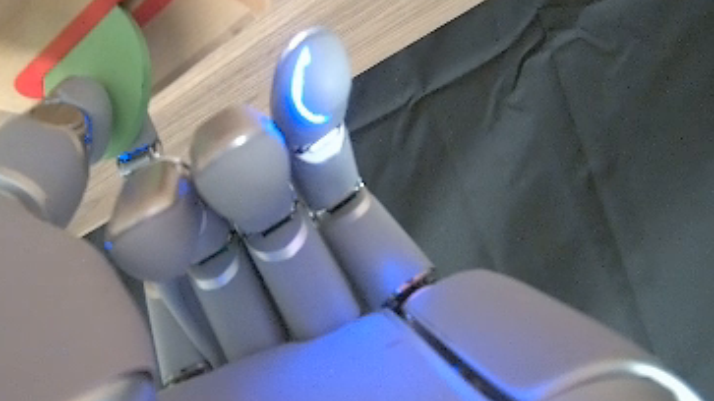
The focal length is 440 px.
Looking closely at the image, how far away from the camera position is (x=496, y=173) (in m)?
0.482

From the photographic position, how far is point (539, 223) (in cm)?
47.3

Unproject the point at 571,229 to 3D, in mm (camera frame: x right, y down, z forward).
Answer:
(188, 27, 466)

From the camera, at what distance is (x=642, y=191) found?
0.454 meters

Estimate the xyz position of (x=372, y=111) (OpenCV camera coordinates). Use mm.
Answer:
(11, -89, 511)

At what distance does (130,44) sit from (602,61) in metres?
0.446

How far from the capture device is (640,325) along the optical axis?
452mm

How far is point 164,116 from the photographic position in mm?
378

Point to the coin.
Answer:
(107, 73)

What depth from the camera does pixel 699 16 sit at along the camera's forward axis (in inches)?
17.60

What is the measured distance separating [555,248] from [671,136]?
0.118 metres

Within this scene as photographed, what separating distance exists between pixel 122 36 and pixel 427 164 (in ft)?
1.337

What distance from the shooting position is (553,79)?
1.545ft

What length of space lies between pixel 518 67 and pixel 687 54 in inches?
4.68

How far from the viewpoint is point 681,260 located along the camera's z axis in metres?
0.447
